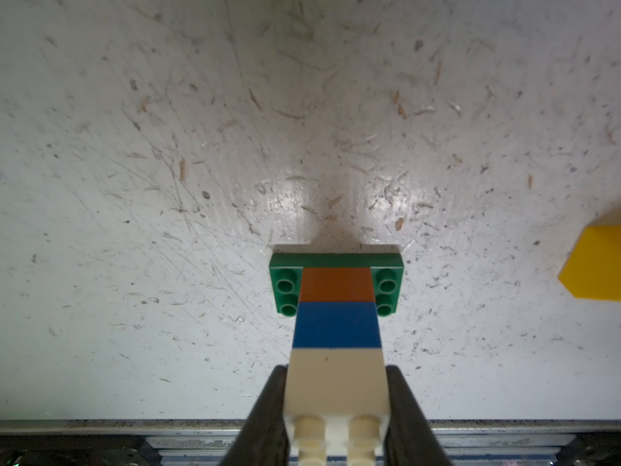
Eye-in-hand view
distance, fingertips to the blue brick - 2.0 centimeters
